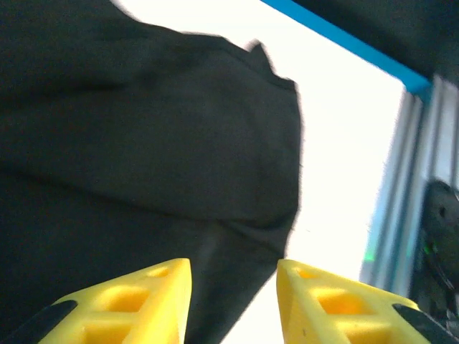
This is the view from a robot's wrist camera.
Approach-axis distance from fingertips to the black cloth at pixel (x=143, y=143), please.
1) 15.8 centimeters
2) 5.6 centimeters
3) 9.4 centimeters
1

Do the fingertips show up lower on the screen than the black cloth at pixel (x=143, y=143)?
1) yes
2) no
1

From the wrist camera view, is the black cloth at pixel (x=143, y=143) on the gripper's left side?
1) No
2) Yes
2

